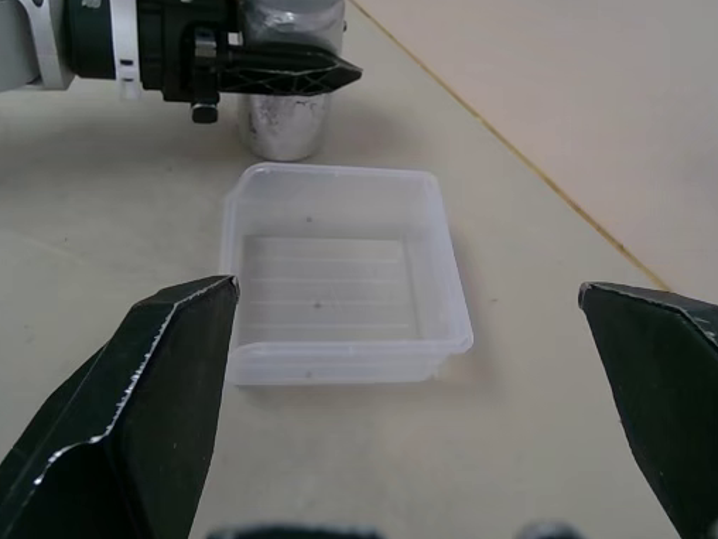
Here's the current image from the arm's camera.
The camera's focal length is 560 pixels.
* **3D dist the spot at pixel 202,395 to the jar at 284,102:** 9 in
* **the jar at 284,102 depth value:** 12 in
* **measured depth of the spot at pixel 655,467:** 3 in
* **the spot at pixel 349,436 distance from lens:** 9 in
* **larger camera distance the spot at pixel 202,395 or the spot at pixel 159,82:** the spot at pixel 159,82
